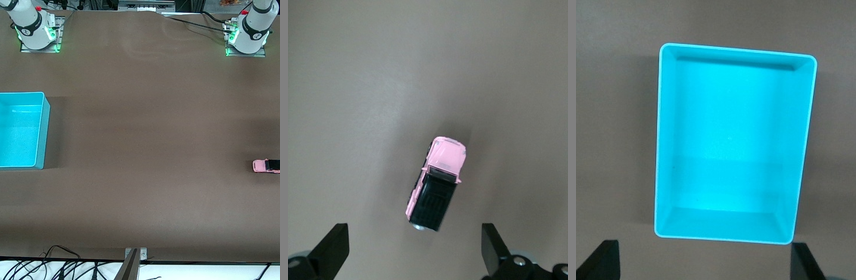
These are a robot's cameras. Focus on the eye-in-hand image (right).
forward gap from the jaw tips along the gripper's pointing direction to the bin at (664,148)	34.3 centimetres
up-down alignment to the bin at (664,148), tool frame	Up: 0.9 centimetres
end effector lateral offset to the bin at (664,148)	Left: 9.4 centimetres
